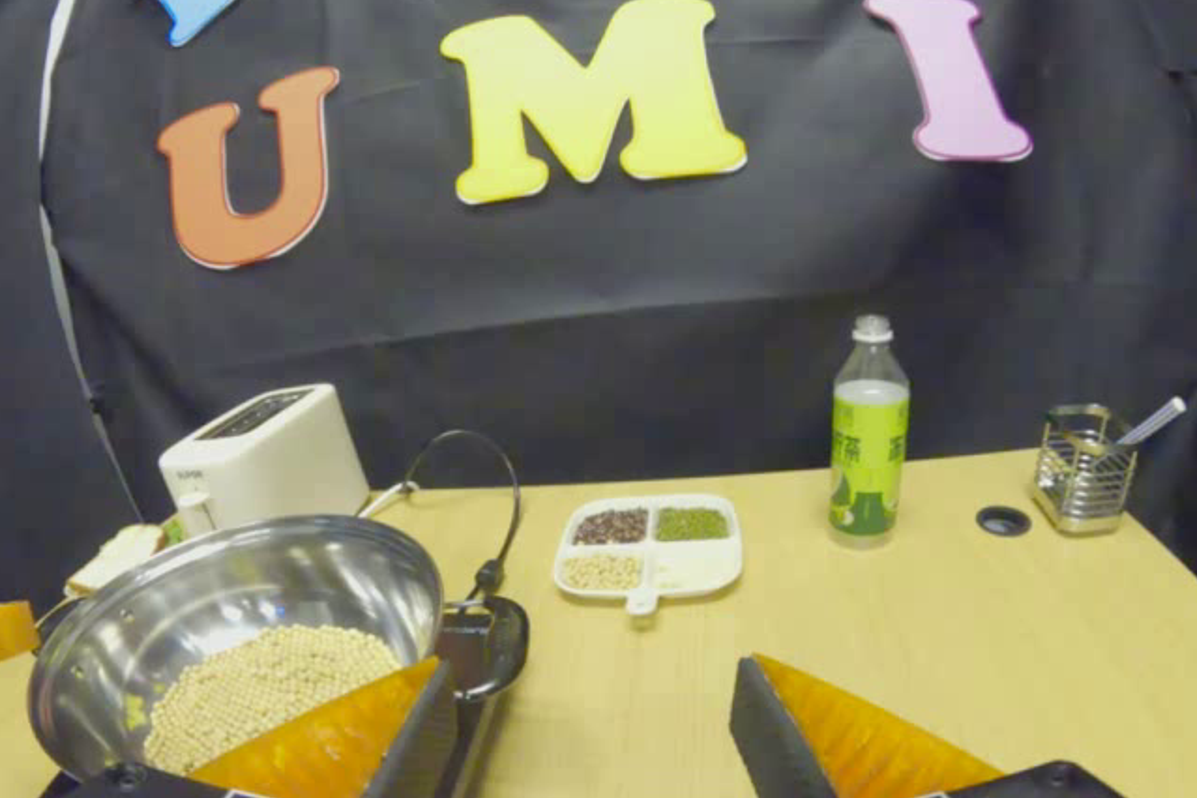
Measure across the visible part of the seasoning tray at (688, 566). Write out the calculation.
Real span: about 16.0 cm
Opposite edges: (556, 559), (741, 549)
Span in pixels = sqrt((741 - 556)^2 + (559 - 549)^2) = 185 px
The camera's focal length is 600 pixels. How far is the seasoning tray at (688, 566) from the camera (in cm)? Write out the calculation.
Distance from the camera = focal length * real span / span in pixels = 600 * 16.0 / 185 = 51.9 cm
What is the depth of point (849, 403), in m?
0.444
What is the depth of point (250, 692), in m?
0.302
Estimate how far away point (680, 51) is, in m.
0.607
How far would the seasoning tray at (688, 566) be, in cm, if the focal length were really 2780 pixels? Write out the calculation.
Distance from the camera = focal length * real span / span in pixels = 2780 * 16.0 / 185 = 240.4 cm
